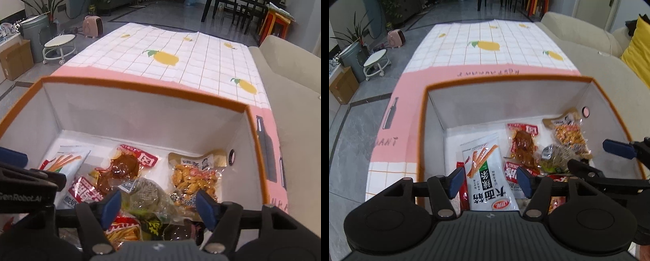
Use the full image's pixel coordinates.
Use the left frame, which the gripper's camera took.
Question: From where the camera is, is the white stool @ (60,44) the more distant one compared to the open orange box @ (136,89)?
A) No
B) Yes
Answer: B

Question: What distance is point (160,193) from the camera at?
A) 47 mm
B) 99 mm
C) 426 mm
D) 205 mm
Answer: D

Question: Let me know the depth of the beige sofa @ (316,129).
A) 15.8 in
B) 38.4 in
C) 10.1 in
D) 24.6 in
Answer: A

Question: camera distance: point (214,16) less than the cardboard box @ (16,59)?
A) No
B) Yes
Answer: A

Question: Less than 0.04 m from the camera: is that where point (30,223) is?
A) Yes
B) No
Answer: B

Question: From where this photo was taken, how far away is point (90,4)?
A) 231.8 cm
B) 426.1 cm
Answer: A

